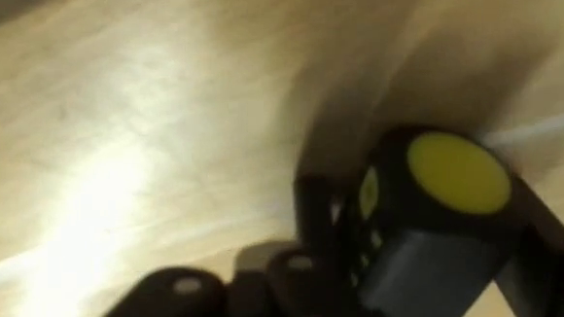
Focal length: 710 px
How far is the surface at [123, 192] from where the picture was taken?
169 mm from the camera.

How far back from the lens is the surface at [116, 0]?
Looks like 140 mm.

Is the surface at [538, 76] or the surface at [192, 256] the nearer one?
Pretty sure it's the surface at [538, 76].

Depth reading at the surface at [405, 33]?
Roughly 146 mm.

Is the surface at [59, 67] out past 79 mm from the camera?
Yes

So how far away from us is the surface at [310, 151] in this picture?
That's 164 mm.

